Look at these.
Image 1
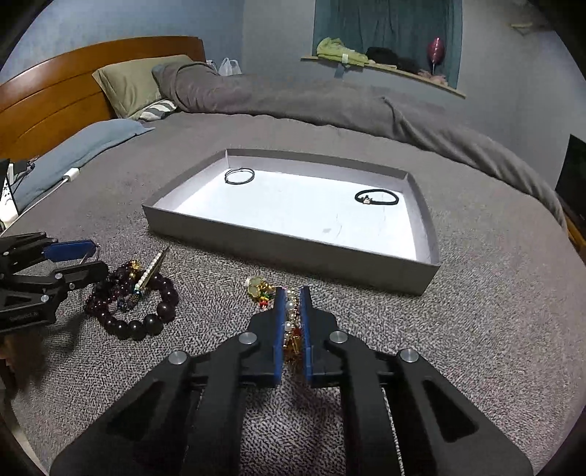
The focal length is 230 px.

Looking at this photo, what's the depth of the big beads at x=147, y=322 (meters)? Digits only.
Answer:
0.128
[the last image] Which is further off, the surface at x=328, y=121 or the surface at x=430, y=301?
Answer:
surface at x=328, y=121
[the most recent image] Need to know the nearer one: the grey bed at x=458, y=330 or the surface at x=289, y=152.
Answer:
grey bed at x=458, y=330
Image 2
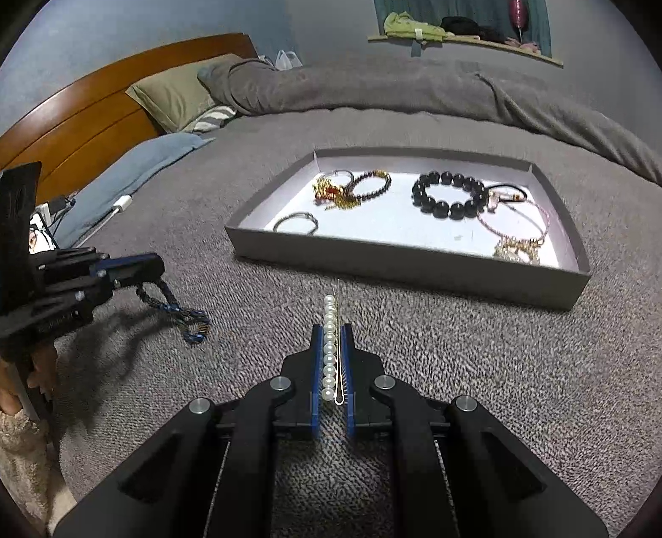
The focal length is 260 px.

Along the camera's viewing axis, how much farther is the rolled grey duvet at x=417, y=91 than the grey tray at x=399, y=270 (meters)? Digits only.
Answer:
0.363
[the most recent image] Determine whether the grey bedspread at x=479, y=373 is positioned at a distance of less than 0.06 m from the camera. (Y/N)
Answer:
N
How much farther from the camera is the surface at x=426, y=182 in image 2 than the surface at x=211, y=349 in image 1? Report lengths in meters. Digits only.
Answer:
0.135
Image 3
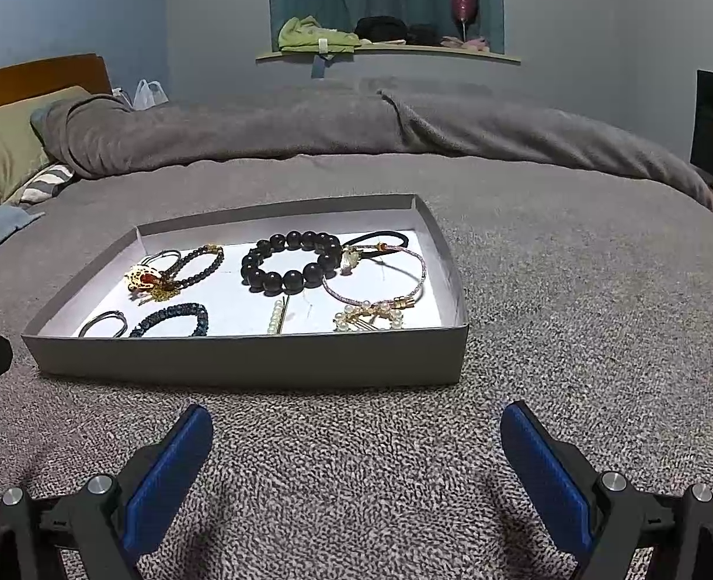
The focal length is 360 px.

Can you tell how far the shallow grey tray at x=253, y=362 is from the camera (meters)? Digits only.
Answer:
0.163
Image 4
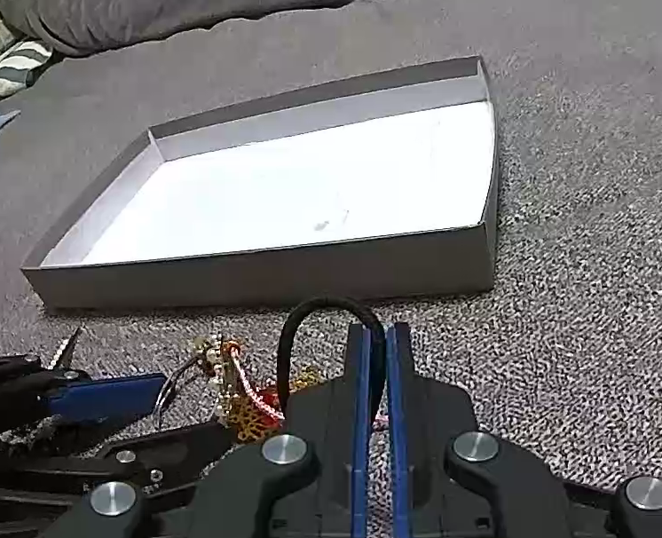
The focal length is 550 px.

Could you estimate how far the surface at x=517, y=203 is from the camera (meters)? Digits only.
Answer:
0.270
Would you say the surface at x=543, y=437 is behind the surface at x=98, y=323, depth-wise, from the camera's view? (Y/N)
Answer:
N
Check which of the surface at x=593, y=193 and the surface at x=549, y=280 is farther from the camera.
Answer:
surface at x=593, y=193
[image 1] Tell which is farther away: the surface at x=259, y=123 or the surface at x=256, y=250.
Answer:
surface at x=259, y=123
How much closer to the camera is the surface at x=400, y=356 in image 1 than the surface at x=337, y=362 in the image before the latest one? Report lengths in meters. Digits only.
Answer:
0.097
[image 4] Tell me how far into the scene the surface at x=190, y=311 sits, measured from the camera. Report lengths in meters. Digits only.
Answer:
0.289
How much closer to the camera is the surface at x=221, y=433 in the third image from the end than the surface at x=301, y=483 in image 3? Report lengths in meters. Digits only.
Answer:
0.066
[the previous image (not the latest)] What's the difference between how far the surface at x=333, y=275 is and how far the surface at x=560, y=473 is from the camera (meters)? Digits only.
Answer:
0.197
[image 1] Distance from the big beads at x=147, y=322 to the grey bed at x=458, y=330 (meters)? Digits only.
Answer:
0.235
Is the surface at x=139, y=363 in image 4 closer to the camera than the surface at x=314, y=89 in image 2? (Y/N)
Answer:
Y
